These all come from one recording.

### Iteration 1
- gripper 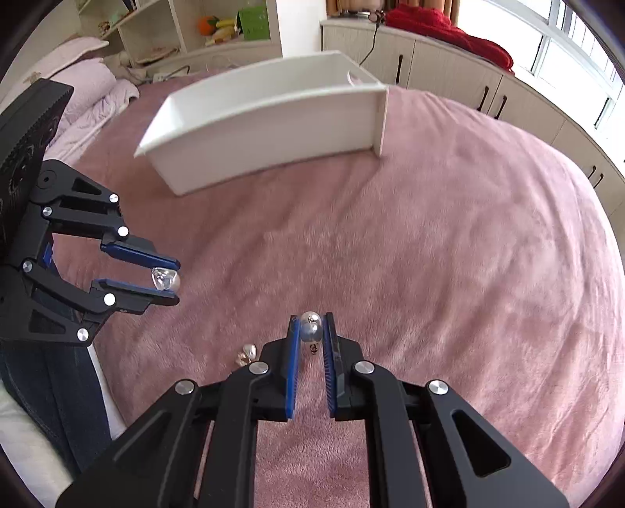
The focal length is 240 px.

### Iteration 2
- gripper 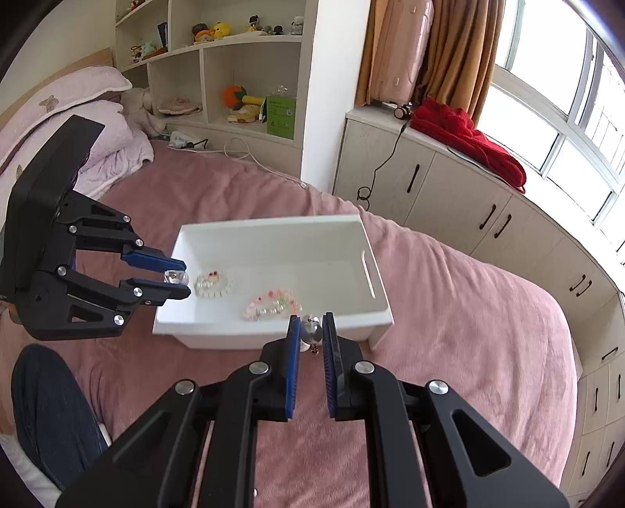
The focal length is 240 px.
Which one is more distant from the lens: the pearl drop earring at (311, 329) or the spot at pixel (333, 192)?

spot at pixel (333, 192)

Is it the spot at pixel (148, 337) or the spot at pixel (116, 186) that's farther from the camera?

spot at pixel (116, 186)

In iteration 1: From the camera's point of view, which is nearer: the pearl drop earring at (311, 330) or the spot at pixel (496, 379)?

pearl drop earring at (311, 330)

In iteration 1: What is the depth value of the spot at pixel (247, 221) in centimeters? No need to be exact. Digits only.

25

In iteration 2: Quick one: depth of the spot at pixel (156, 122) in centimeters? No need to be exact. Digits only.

70

